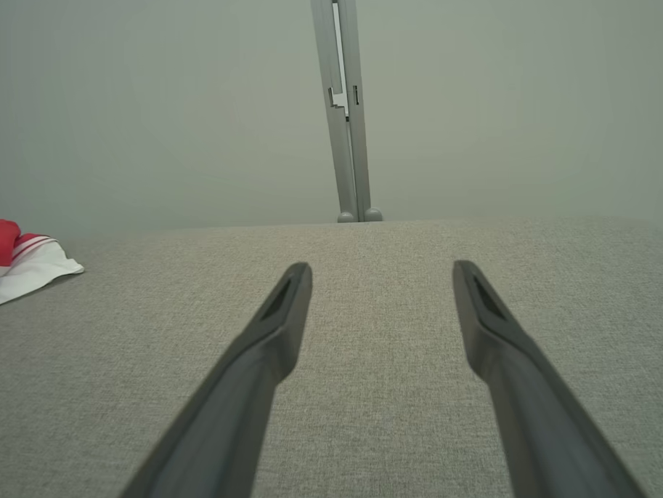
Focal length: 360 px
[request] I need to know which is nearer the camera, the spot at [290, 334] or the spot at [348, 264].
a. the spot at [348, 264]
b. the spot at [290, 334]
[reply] b
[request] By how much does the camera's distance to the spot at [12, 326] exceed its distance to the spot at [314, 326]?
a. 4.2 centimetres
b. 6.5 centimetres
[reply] b
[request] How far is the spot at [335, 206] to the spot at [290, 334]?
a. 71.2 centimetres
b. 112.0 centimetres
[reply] a
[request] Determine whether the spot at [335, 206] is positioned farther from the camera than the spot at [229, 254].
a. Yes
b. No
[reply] a
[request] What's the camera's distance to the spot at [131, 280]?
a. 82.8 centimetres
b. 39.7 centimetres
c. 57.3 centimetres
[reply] b
